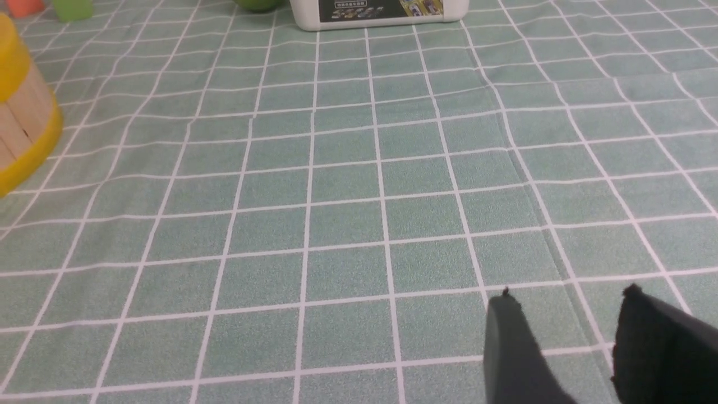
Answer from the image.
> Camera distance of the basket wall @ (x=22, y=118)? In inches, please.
That's 14.5 inches.
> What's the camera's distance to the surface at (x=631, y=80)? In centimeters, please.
38.3 centimeters, roughly.
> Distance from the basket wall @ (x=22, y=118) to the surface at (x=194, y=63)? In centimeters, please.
It comes to 18.1 centimeters.
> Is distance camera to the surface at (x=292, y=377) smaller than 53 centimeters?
Yes
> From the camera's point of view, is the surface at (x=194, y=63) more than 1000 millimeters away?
No
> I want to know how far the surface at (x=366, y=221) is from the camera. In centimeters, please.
About 31.0 centimeters from the camera.
